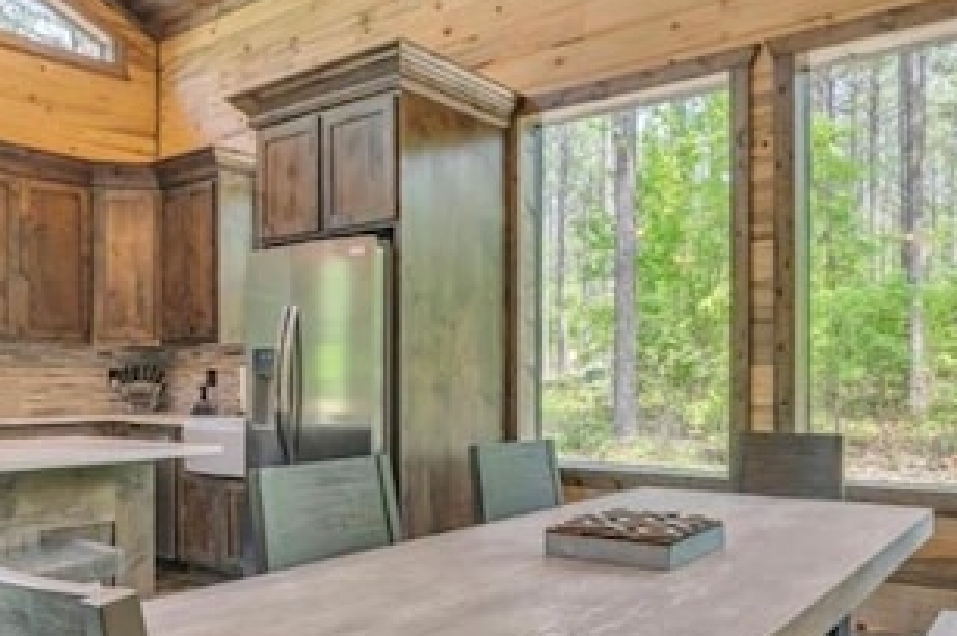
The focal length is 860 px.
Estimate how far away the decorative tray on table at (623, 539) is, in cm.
177.4
